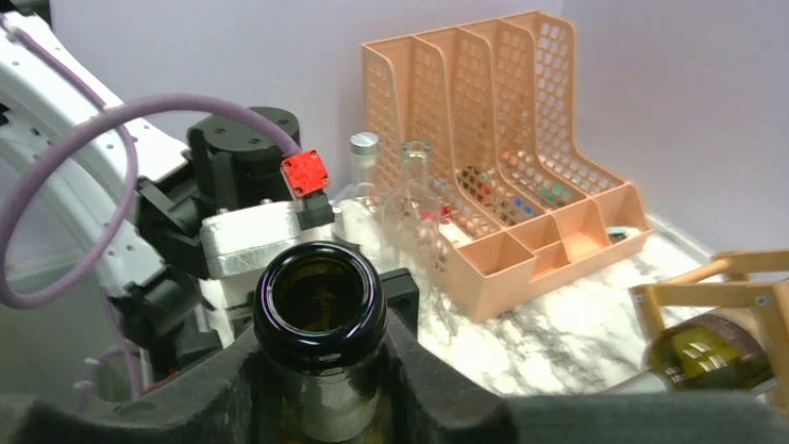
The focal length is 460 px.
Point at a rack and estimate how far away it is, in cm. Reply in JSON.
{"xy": [469, 84], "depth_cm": 71.2}
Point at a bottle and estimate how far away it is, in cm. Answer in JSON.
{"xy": [318, 293], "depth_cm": 11.4}
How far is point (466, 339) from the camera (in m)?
0.600
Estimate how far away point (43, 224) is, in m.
0.720
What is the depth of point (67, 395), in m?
0.554
